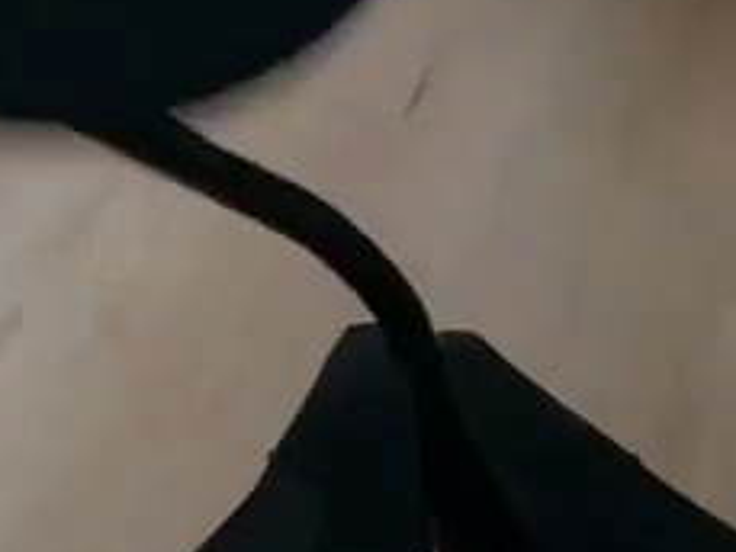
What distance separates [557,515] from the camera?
7.0 cm

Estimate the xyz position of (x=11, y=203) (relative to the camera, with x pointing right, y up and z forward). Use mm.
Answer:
(-138, 28, 396)

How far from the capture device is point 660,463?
0.289 m

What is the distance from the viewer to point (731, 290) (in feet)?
1.048

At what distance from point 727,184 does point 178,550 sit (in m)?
0.209

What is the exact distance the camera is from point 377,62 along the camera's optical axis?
1.357 feet

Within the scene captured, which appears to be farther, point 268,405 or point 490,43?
point 490,43

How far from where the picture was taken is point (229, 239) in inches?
14.51

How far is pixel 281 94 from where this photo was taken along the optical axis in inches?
16.20

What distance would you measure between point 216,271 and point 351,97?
0.093 m

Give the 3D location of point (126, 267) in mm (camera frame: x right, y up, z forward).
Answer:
(-86, 3, 367)

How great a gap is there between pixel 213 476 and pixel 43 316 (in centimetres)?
9.3

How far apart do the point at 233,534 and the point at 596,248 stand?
284 millimetres

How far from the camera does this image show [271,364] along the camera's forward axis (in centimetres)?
33.3

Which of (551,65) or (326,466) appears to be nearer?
(326,466)

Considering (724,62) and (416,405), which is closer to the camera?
(416,405)

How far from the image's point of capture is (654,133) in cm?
36.6
